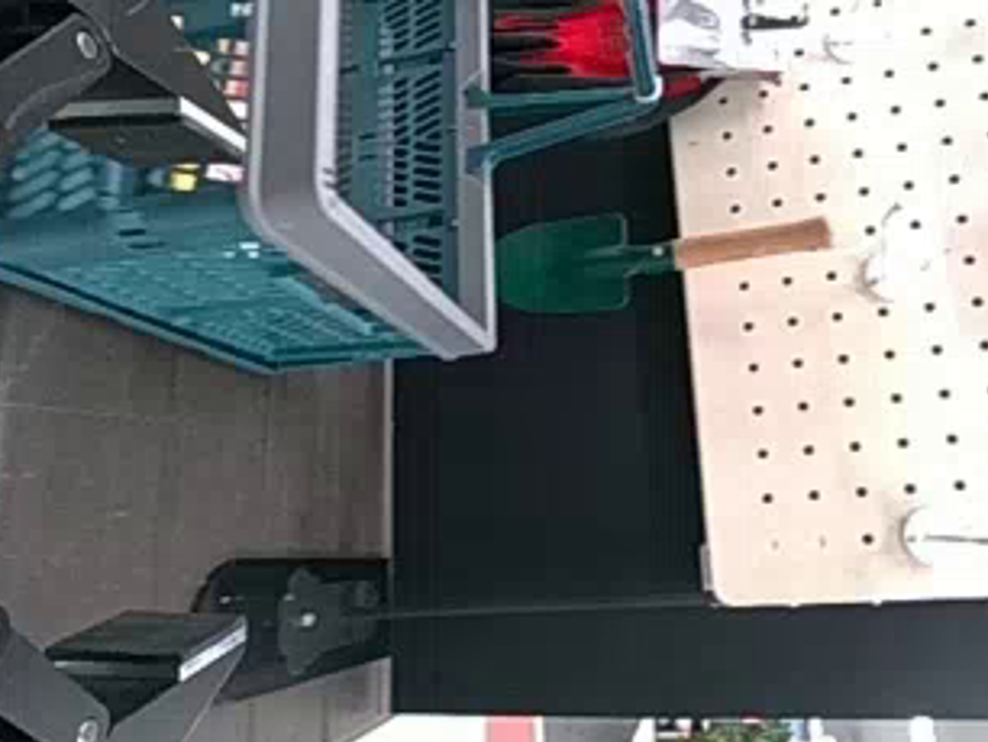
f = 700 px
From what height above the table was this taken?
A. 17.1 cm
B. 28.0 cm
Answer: B.
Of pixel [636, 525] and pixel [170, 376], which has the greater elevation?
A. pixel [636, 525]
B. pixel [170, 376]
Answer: A.
